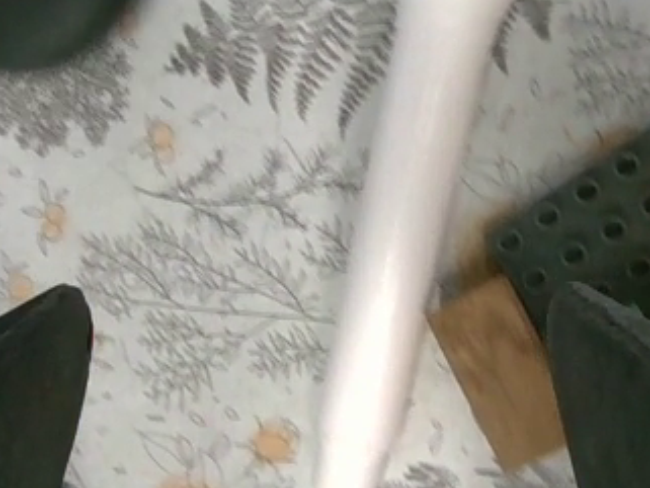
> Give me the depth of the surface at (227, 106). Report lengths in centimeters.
36 centimeters.
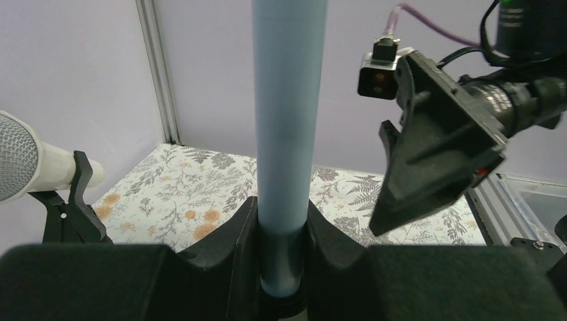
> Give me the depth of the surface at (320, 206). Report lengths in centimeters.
55 centimeters.
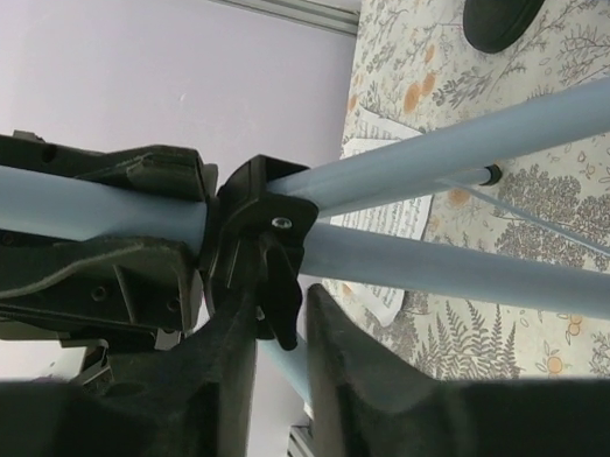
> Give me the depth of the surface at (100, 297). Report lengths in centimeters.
20 centimeters.
